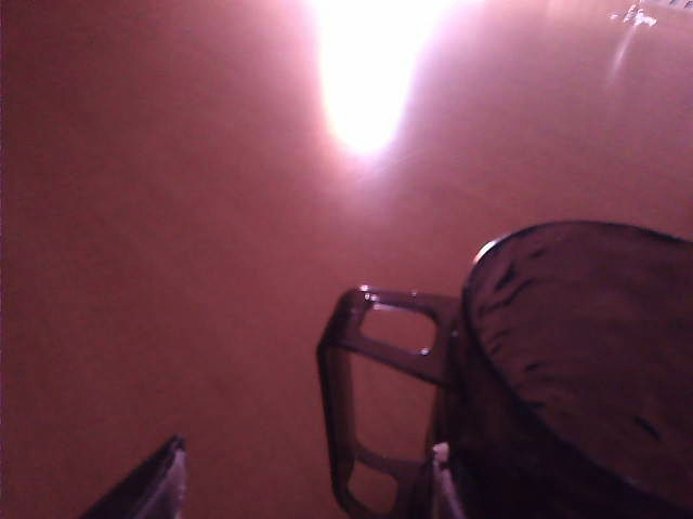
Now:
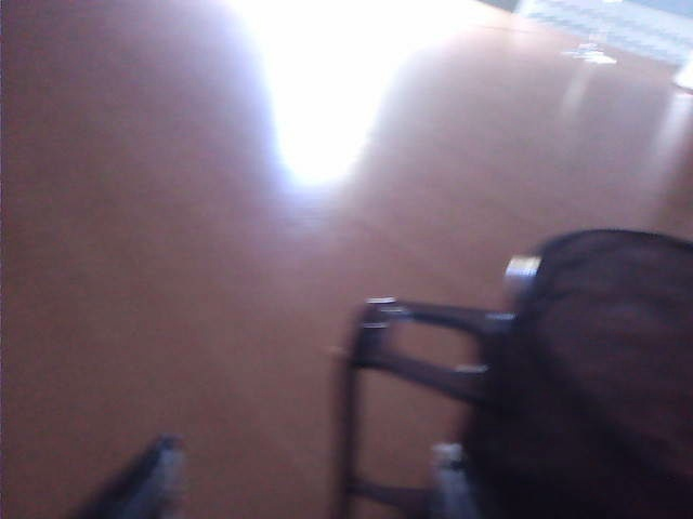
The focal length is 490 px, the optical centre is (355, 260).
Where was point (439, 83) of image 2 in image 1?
[493, 56]
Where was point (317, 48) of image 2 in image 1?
[372, 30]
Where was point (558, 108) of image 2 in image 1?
[611, 72]
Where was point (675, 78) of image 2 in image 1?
out of view
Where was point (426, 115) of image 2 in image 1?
[489, 87]
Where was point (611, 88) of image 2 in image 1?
[658, 48]
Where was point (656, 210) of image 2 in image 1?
out of view
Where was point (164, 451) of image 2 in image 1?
on the gripper
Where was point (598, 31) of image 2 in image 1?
out of view
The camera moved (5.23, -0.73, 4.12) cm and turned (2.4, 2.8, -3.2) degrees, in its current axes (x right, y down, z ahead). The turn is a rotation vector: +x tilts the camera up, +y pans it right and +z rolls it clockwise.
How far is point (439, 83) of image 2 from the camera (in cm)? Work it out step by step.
Match in image 1: (493, 56)
Lens distortion: small
Corrected for the turn = (493, 56) rotated by (-2.4, -2.8, 3.2) degrees = (476, 89)
Disparity in x = 476 - 439 = 37 px
Pixels from centre = 476 - 355 = 121 px
Depth = (focal length * move right - pixels from centre * move ahead) / disparity = (490 * 5.23 - 121 * 4.12) / 37 = (2562.7 - 498.52) / 37 = 2064.18 / 37 = 55.8 cm
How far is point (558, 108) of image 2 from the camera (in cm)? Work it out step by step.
Match in image 1: (611, 72)
Lens distortion: small
Corrected for the turn = (611, 72) rotated by (-2.4, -2.8, 3.2) degrees = (587, 113)
Disparity in x = 587 - 558 = 29 px
Pixels from centre = 587 - 355 = 232 px
Depth = (focal length * move right - pixels from centre * move ahead) / disparity = (490 * 5.23 - 232 * 4.12) / 29 = (2562.7 - 955.84) / 29 = 1606.86 / 29 = 55.4 cm
